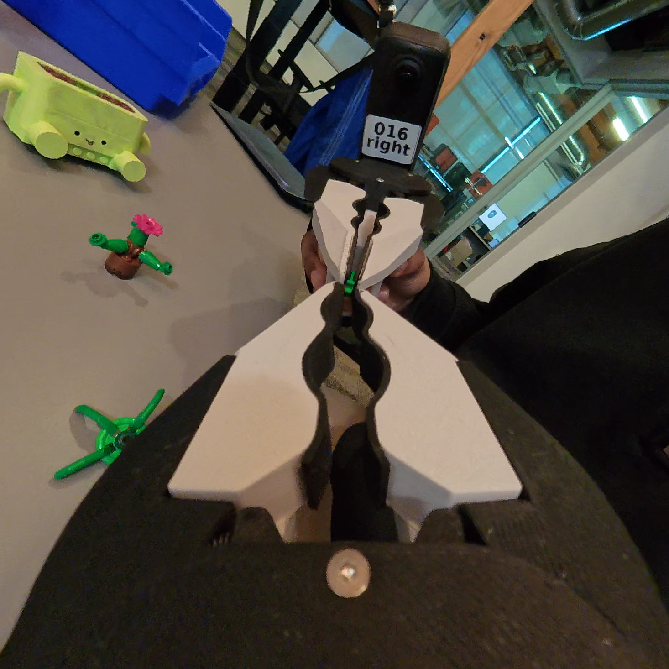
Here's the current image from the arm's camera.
How far is the point at (483, 366) from me, looking through this camera? Reply in plain English.

The range from the camera to the point at (483, 366) is 29 cm.

How far is the point at (582, 3) from me, looking through this camera? Reply in plain English.

The range from the camera to the point at (582, 3) is 291 cm.

How far is the point at (57, 408) from me, looking through this camera? Reply in plain English.

The range from the camera to the point at (57, 408) is 15 cm.

How far is the point at (50, 229) from me, looking through this camera? Reply in plain English.

The range from the camera to the point at (50, 229) is 20 cm.

How far is the point at (81, 0) from me, looking through this camera? Reply in plain English.

The range from the camera to the point at (81, 0) is 31 cm.

How far is the point at (508, 500) from me, looking through this camera? Reply in plain English.

The range from the camera to the point at (508, 500) is 6 cm.

